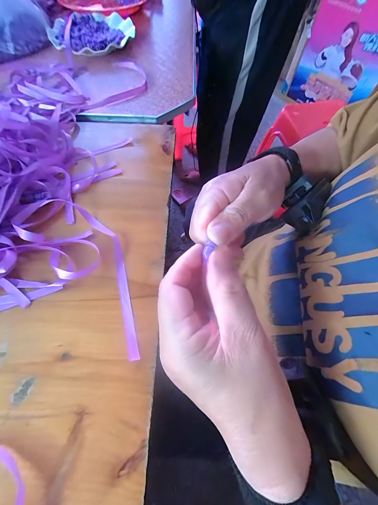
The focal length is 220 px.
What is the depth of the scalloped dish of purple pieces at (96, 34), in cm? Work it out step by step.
Endpoints: (46, 33), (135, 34)
Actual size ≈ 20.1 cm
Apparent size = √((135 - 46)² + (34 - 33)²) = 89 px
Depth = focal length × actual size / apparent size = 220 × 20.1 / 89 = 49.7 cm
